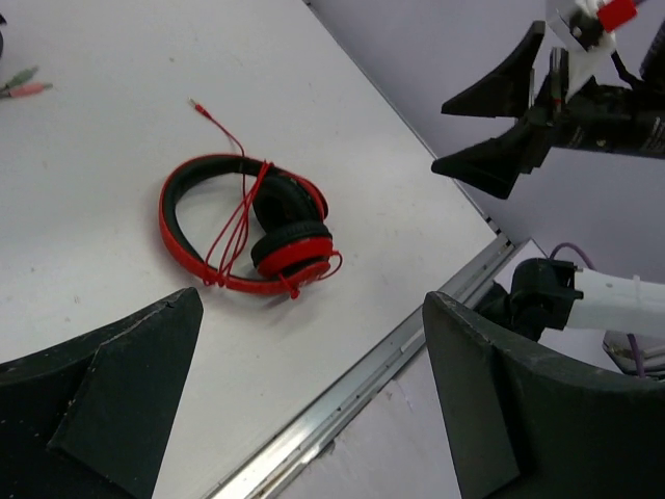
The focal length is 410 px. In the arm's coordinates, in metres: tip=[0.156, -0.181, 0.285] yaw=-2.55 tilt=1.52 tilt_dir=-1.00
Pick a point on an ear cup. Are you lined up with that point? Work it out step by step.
Ear cup: at (283, 203)
Where the gripper would land if lowered vertically: (161, 438)
Gap right in the image ≈ 0.060 m
Gap up in the image ≈ 0.235 m
Image right, in the arm's axes = (cos(yaw), sin(yaw)) = (cos(-2.55), sin(-2.55)) = (-0.830, -0.558)
Image up, in the arm's axes = (-sin(yaw), cos(yaw)) = (0.558, -0.830)
Move = gap right × image right + gap up × image up = 0.060 × (-0.830, -0.558) + 0.235 × (0.558, -0.830) = (0.081, -0.229) m
Goal = tip + move = (0.156, -0.181) + (0.081, -0.229) = (0.237, -0.410) m
Distance to move = √(0.081² + (-0.229)²) = 0.243 m
Lined up (within 0.02 m)? 0.243 ≥ 0.02, so no
